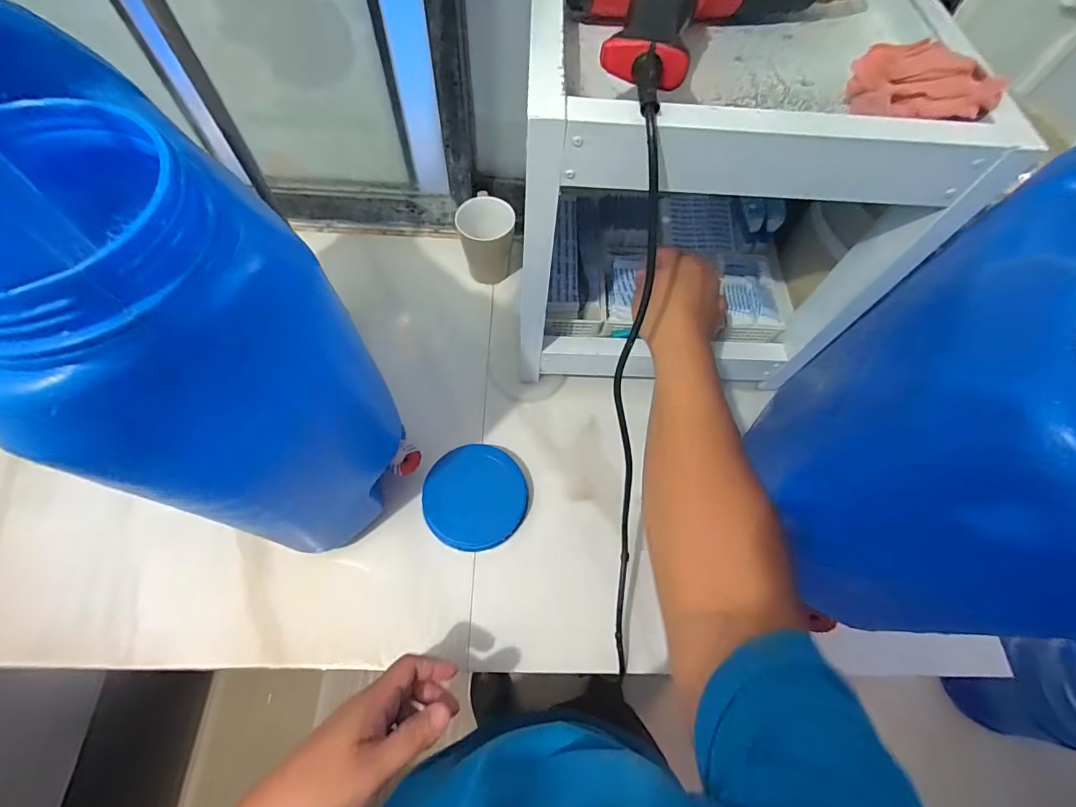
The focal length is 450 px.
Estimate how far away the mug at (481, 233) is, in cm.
66.1
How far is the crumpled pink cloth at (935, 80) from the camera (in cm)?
34.1
